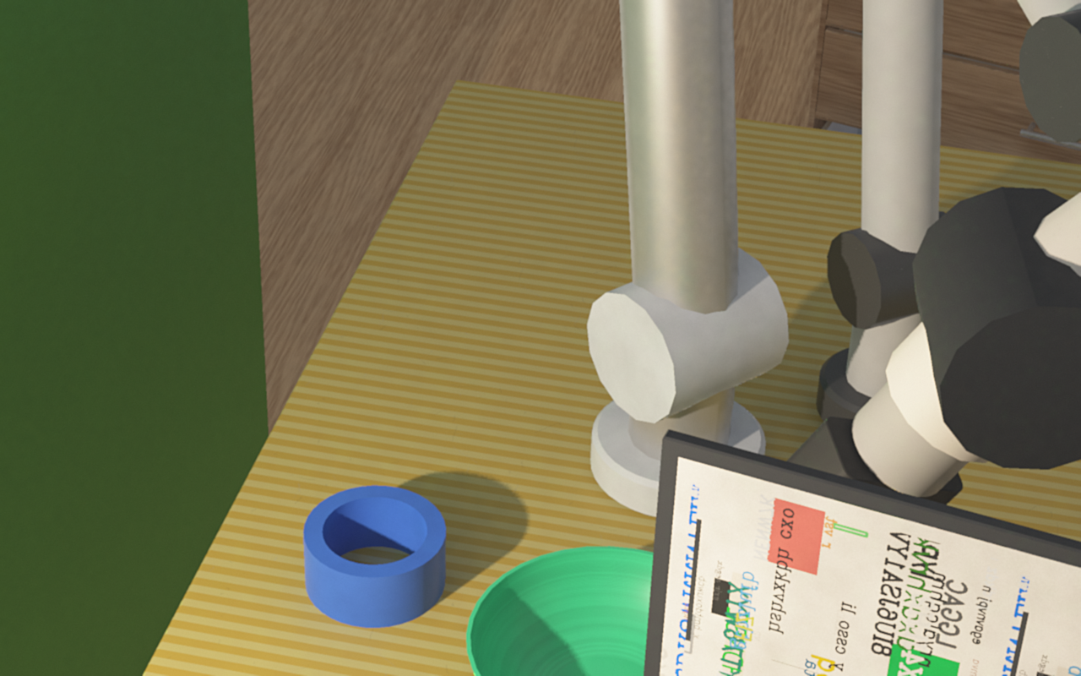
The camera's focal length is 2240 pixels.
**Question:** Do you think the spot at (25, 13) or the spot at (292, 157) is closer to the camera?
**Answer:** The spot at (25, 13)

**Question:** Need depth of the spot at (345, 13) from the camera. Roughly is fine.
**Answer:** 3.9 metres

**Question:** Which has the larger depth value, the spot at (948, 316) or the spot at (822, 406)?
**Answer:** The spot at (822, 406)

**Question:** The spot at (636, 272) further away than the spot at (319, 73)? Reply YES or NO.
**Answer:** NO

